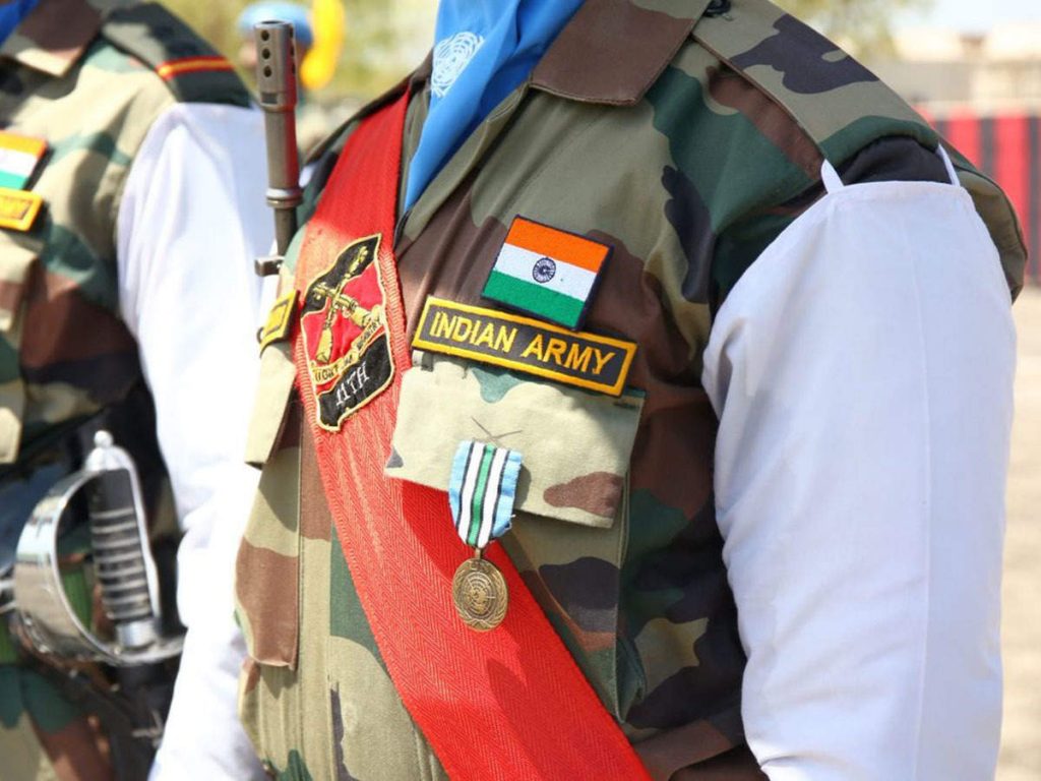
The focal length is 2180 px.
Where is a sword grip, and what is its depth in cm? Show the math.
Location: (121, 544)
Endpoints: (102, 431), (137, 646)
Apparent size = sqrt((137 - 102)^2 + (646 - 431)^2) = 218 px
Actual size: about 14.9 cm
Distance = focal length * actual size / apparent size = 2180 * 14.9 / 218 = 149.0 cm
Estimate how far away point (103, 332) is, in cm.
151.8
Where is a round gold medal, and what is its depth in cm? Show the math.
Location: (480, 594)
Endpoints: (472, 558), (487, 631)
Apparent size = sqrt((487 - 472)^2 + (631 - 558)^2) = 75 px
Actual size: about 3.8 cm
Distance = focal length * actual size / apparent size = 2180 * 3.8 / 75 = 110.5 cm
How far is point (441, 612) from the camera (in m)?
1.14
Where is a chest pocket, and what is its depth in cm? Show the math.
Location: (548, 493)
Endpoints: (444, 356), (641, 675)
Apparent size = sqrt((641 - 444)^2 + (675 - 356)^2) = 375 px
Actual size: about 19.2 cm
Distance = focal length * actual size / apparent size = 2180 * 19.2 / 375 = 111.6 cm
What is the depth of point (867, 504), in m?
1.05
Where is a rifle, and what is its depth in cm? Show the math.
Location: (278, 132)
Endpoints: (276, 22), (276, 272)
Apparent size = 272 - 22 = 250 px
Actual size: about 15.5 cm
Distance = focal length * actual size / apparent size = 2180 * 15.5 / 250 = 135.2 cm
